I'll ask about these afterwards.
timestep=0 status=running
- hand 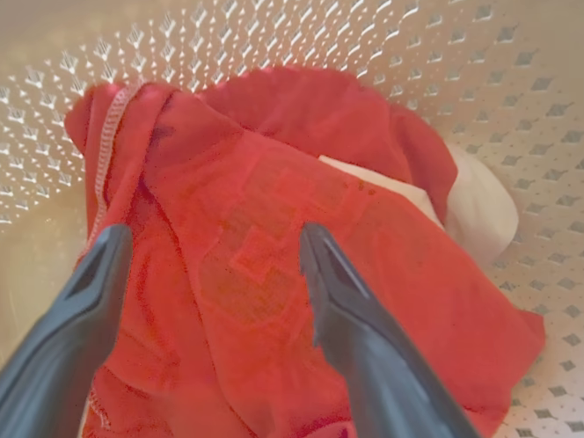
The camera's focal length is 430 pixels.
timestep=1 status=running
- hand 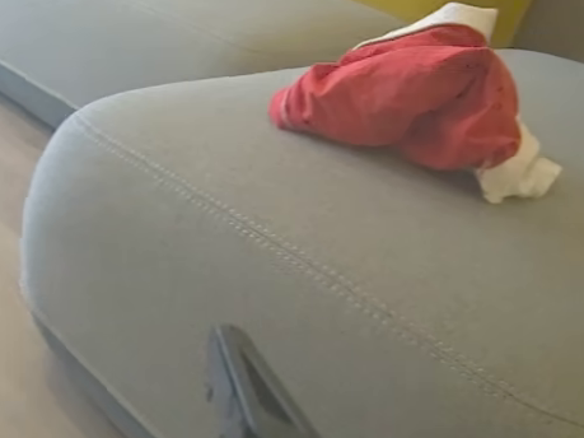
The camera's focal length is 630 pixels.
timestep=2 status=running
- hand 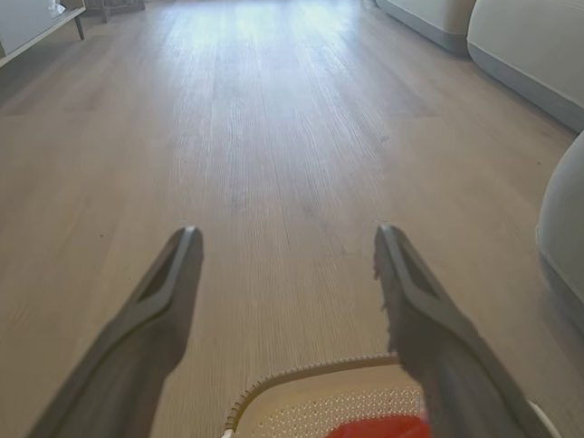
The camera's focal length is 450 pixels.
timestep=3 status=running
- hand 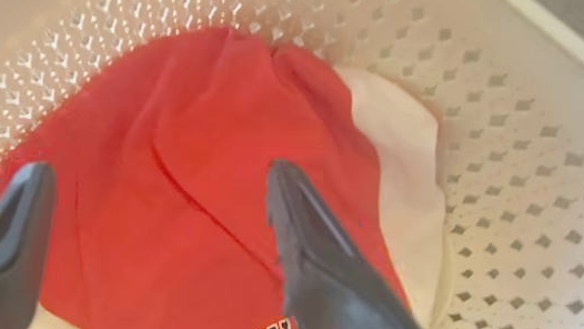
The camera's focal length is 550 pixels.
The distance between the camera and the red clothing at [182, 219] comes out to 9.4 inches.
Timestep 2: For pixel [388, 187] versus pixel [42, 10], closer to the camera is pixel [388, 187].
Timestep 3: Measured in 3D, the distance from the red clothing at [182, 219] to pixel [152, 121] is 1.8 inches.
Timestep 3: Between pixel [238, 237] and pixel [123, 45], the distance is 3.8 inches.
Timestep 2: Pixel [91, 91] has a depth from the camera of 67.7 inches.
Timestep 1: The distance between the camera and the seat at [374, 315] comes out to 17.0 inches.
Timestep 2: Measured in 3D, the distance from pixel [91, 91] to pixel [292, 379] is 63.4 inches.
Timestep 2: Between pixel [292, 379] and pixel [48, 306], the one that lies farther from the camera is pixel [48, 306].
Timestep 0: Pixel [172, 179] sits 6.3 inches from the camera.
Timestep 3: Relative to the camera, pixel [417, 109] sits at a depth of 9.6 inches.
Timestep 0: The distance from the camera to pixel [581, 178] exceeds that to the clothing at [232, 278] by 0.9 inches.
